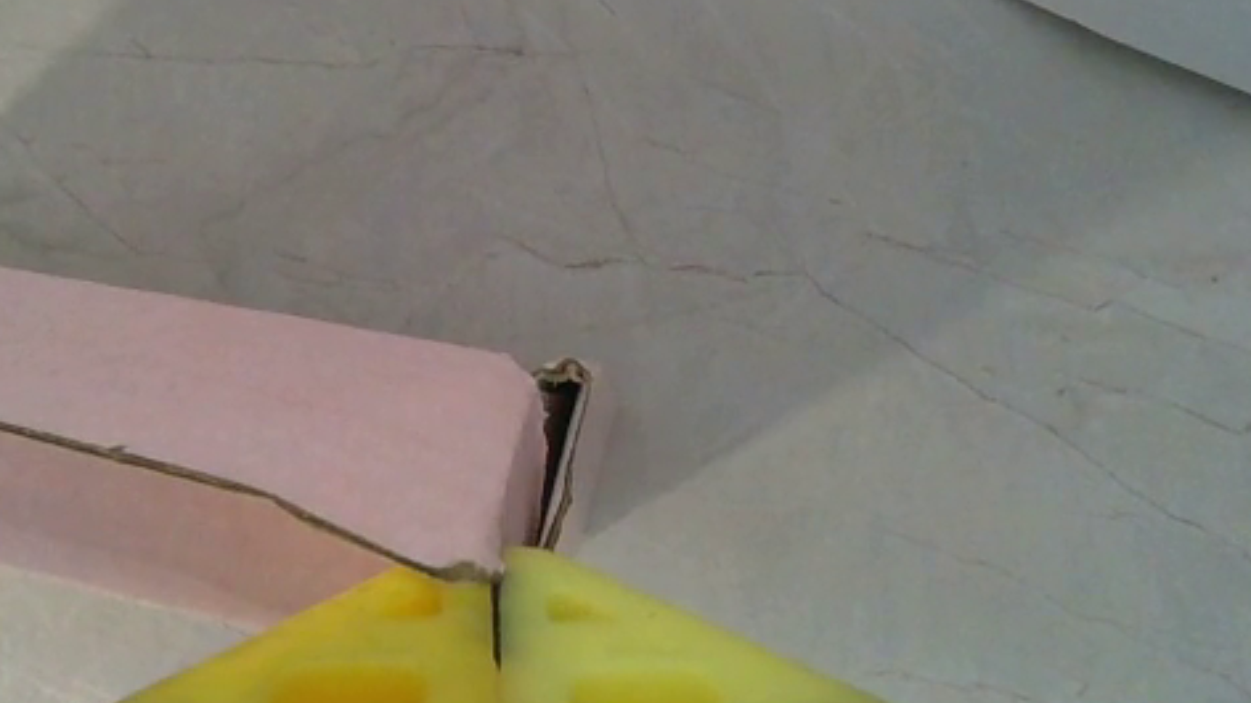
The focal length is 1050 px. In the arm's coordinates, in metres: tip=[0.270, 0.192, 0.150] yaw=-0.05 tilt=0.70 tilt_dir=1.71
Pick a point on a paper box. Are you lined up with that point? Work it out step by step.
Paper box: pixel (163, 449)
Where the gripper would land if it went straight down: (594, 517)
Offset right in the image ≈ -0.029 m
Offset up in the image ≈ 0.015 m
Image right, in the arm's axes = (cos(yaw), sin(yaw)) = (cos(-0.05), sin(-0.05)) = (0.999, -0.050)
Image up, in the arm's axes = (-sin(yaw), cos(yaw)) = (0.050, 0.999)
Move = offset right × image right + offset up × image up = -0.029 × (0.999, -0.050) + 0.015 × (0.050, 0.999) = (-0.028, 0.016) m
New position = tip + move = (0.270, 0.192) + (-0.028, 0.016) = (0.242, 0.208) m
Distance to move = √((-0.028)² + 0.016²) = 0.032 m
Lined up (within 0.02 m)? 0.032 ≥ 0.02, so no
